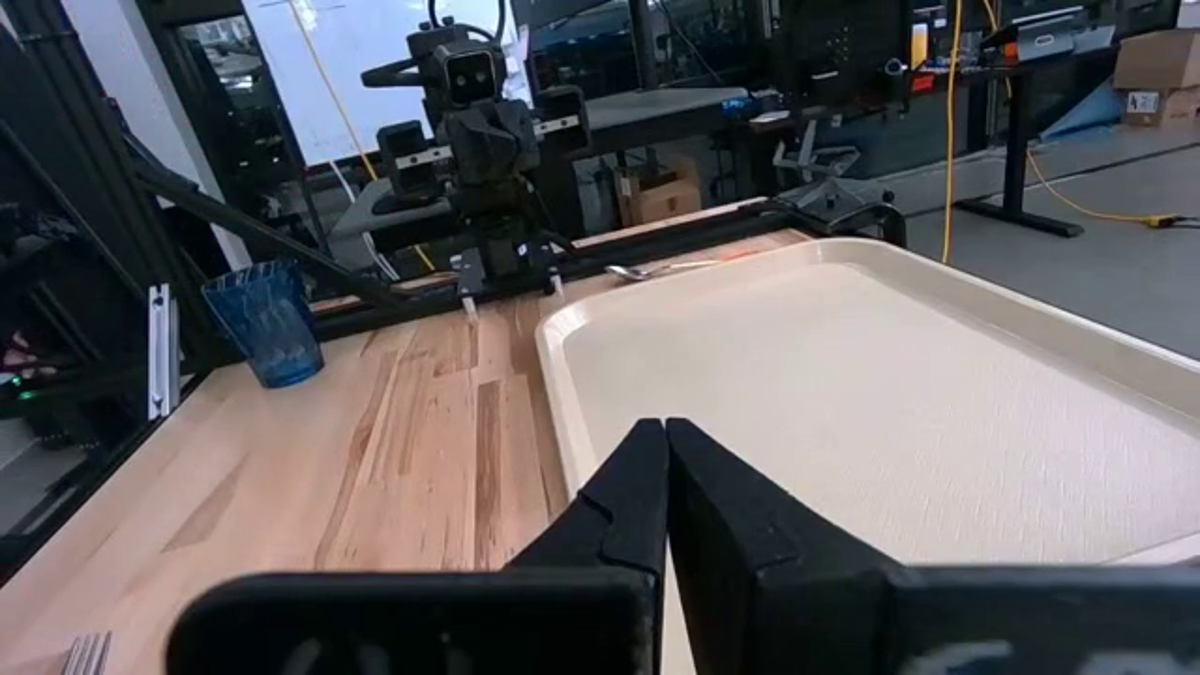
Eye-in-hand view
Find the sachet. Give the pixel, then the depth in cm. No sachet in view, so I can't say.
At which pixel can you see the tray, and how far away, in cm? (900, 402), 39.9 cm
cup visible? Answer yes or no. Yes.
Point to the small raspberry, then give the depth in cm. I can't see the small raspberry here.
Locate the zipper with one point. I can't see the zipper here.
